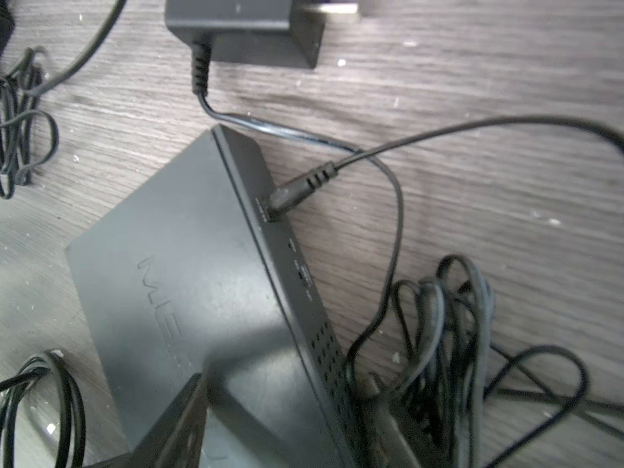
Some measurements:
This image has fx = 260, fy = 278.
How far from the camera would you say the surface at [39, 430] is, in m?
0.183 m.
How far from the camera would you say the surface at [173, 424] is, in m?
0.065 m.
How far from the camera would you say the surface at [419, 296] is, in m?
0.089 m.
How far from the camera would you say the surface at [546, 220] is, in m?
0.080 m.
How far from the camera would you say the surface at [397, 141] is, in m?
0.089 m.
How far from the camera would you say the surface at [0, 192] is, in m?
0.150 m.
